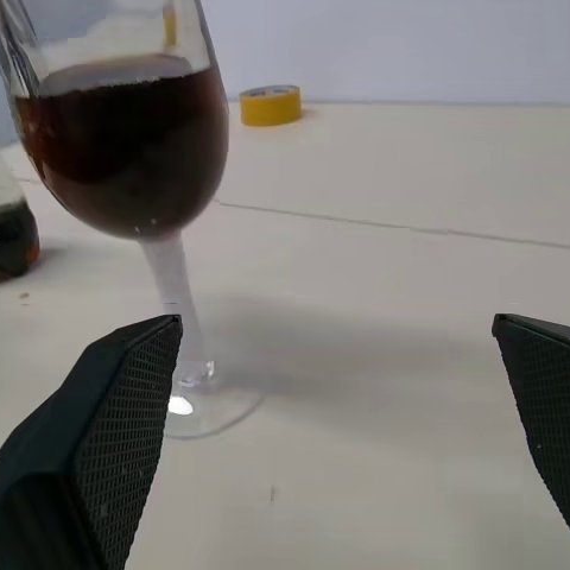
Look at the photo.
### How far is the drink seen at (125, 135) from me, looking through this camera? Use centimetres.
15 centimeters.

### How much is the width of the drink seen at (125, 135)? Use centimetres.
7 centimeters.

